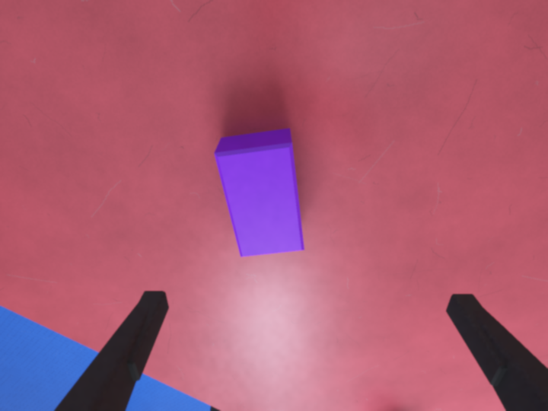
Operator: Measure point x=150, y=398 to point x=371, y=112, straight line. I need it in cm.
Robot: 176.2 cm
Operator: Measure the block at pixel x=261, y=191 to point x=39, y=253, straight line. I need it in cm.
Robot: 14.2 cm
Operator: Measure point x=28, y=113 to point x=256, y=81, straight line. I need it in cm.
Robot: 10.3 cm
Operator: Measure point x=489, y=297 to point x=397, y=331, straight line. I need it in cm.
Robot: 6.2 cm
Operator: Give me the depth of the block at pixel x=261, y=191. I need it in cm.
Robot: 13.4 cm
Operator: So how far away from us is point x=489, y=297 in this picture? I need it in cm.
Robot: 19.9 cm
Operator: Compare the depth of point x=150, y=398 and point x=371, y=112. Which is farther?
Robot: point x=150, y=398
